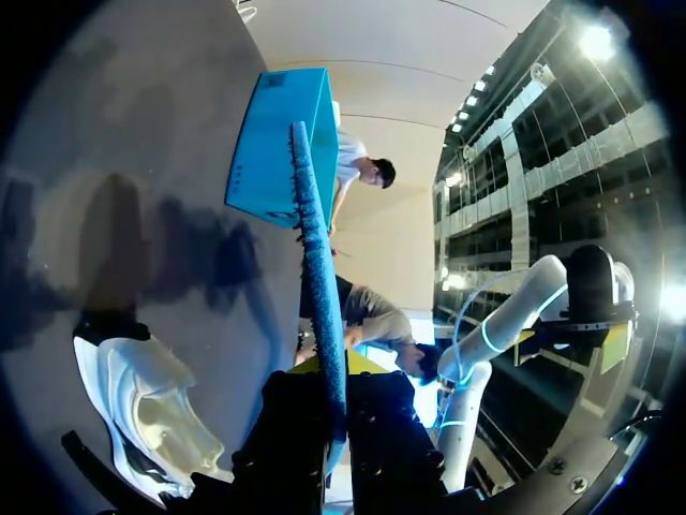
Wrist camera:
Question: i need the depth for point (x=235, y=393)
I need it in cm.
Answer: 40.4 centimetres.

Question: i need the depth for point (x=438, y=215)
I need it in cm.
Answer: 606.8 centimetres.

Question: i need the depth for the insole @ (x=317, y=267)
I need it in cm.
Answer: 6.0 centimetres.

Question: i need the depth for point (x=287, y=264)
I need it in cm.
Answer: 77.1 centimetres.

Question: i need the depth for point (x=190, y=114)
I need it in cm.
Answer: 19.9 centimetres.

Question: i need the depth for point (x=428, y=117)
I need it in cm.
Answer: 187.1 centimetres.

